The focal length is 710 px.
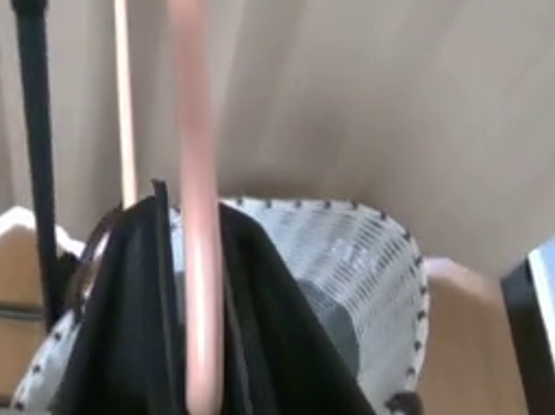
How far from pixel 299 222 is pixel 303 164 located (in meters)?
0.238

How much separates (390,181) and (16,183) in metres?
0.584

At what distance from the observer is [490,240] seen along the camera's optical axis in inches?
51.07

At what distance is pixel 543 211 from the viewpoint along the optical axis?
1231mm

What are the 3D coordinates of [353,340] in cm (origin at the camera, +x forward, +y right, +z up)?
(92.3, 9.1, -16.8)

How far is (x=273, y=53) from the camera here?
872mm

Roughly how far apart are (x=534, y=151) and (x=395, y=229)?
13.67 inches

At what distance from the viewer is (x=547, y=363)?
4.120ft

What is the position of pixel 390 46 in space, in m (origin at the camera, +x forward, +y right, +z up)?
(0.885, 0.125, 0.187)

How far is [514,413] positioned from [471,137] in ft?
1.688

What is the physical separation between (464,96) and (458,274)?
0.487 m

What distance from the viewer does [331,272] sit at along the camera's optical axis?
921 millimetres

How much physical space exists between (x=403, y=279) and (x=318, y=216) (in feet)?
0.384

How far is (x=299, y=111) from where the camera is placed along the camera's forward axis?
96.9 cm

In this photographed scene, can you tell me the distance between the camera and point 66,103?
2.982 feet

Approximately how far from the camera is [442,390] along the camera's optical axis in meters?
1.266

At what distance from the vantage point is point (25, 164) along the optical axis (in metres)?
1.045

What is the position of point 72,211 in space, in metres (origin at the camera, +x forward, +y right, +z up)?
(1.135, -0.338, -0.006)
